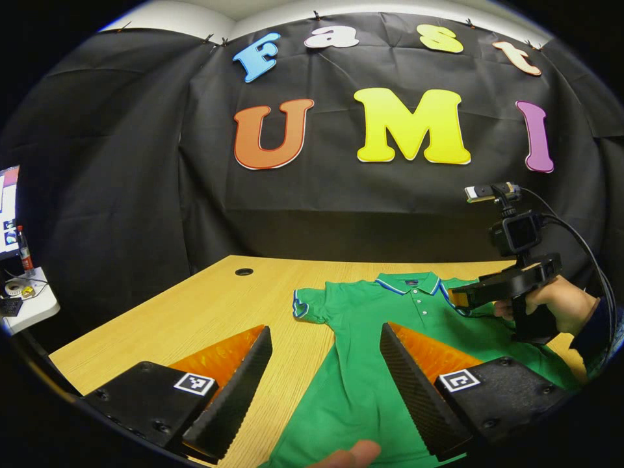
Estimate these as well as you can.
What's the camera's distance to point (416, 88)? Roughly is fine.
approx. 45 centimetres
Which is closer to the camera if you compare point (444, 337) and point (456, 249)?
point (444, 337)
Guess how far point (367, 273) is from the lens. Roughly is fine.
approx. 56 centimetres
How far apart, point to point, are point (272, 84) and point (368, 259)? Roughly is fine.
approx. 80 centimetres
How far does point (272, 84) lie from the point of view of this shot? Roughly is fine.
approx. 58 centimetres
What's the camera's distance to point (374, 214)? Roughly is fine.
approx. 58 centimetres
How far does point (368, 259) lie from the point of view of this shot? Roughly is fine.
approx. 62 centimetres
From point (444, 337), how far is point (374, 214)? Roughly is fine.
approx. 42 centimetres
